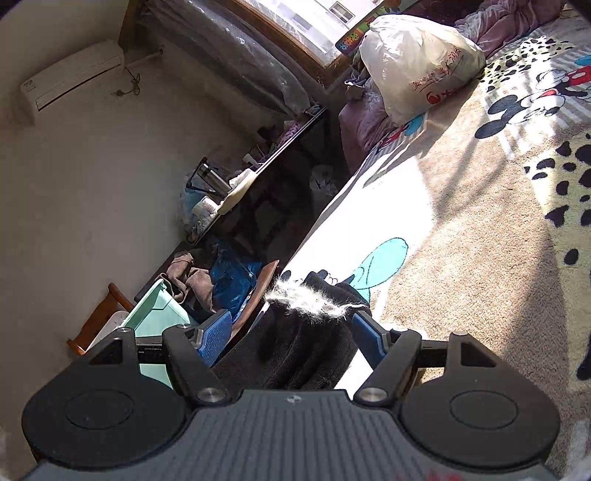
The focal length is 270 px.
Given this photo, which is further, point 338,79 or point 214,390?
point 338,79

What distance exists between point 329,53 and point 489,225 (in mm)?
1475

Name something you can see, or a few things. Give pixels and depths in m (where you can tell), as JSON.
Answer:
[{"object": "white plastic bag", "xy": [417, 62], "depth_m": 0.592}, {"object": "Mickey Mouse sheet", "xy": [535, 96]}, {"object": "cluttered dark desk", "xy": [258, 177], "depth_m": 1.050}]

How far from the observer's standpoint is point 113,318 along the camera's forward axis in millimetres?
1041

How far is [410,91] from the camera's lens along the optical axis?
646 millimetres

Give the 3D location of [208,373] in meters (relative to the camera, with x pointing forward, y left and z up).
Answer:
(0.064, 0.022, -0.032)

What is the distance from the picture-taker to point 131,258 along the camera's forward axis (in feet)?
4.096

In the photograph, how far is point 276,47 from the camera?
128.9cm

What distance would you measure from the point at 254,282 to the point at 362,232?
701 mm

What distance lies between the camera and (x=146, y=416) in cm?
4.4

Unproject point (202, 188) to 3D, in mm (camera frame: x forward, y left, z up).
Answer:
(1372, 469, 325)

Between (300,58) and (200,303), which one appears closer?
(200,303)

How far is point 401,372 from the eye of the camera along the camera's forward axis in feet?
0.216

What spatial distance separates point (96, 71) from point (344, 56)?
1633 millimetres

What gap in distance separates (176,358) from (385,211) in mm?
435

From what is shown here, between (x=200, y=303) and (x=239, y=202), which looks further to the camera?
(x=239, y=202)

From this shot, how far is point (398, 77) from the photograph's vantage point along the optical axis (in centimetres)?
66.7

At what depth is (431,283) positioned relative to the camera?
0.819ft
